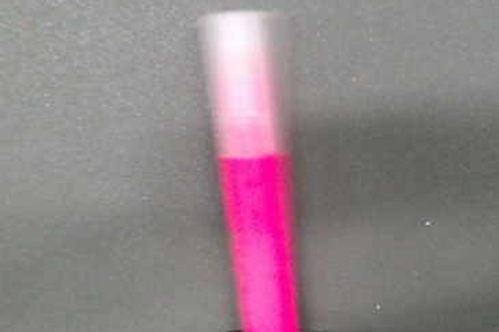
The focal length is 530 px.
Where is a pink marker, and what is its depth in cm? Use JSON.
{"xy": [241, 45], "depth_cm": 13.8}
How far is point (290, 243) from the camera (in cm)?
15.2
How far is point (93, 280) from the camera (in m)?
0.153
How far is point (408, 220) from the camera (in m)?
0.151
